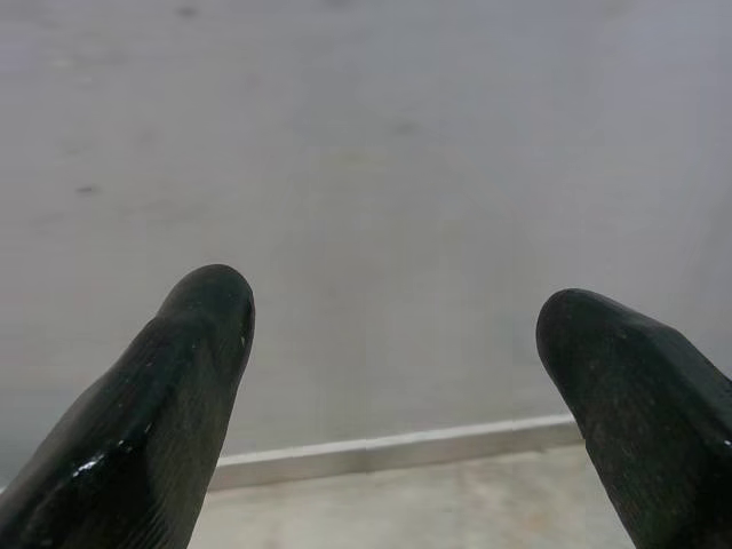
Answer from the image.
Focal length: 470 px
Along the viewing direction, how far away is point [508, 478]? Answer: 0.893 m
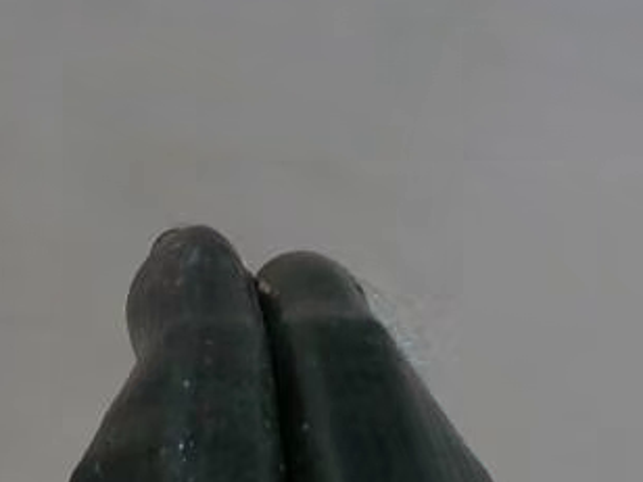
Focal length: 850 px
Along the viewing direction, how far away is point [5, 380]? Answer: 0.753 m
